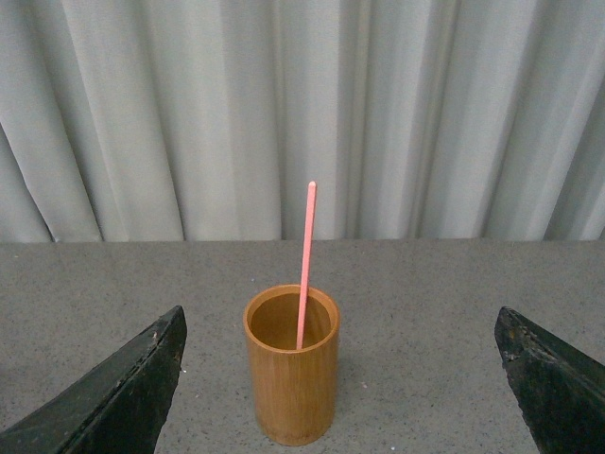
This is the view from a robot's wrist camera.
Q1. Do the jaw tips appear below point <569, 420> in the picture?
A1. No.

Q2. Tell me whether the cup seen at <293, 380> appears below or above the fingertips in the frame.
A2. In the frame, the cup seen at <293, 380> is below the fingertips.

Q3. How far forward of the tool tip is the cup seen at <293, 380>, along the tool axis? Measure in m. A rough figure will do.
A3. 0.12 m along the approach axis.

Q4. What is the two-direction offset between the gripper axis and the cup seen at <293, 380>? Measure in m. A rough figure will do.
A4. 0.02 m to the left and 0.18 m down, roughly.

